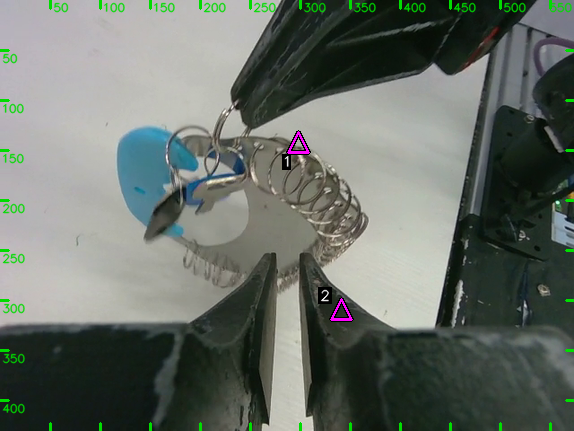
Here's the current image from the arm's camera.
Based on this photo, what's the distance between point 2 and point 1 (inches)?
12

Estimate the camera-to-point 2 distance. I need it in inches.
3

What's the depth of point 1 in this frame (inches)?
15

